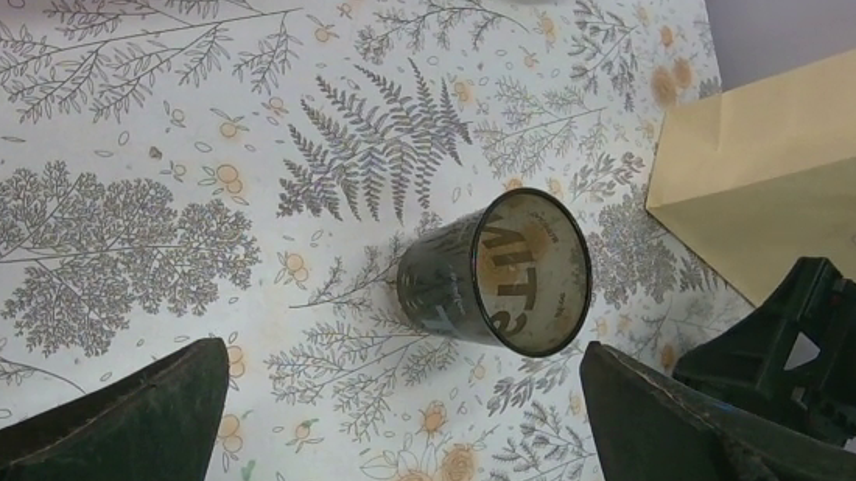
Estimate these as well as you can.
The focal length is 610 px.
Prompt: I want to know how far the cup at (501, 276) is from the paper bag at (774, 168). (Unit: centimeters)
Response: 24 cm

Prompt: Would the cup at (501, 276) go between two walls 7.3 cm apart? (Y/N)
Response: N

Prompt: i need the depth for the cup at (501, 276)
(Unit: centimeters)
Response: 39 cm

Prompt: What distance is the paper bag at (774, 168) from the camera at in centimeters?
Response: 45 cm

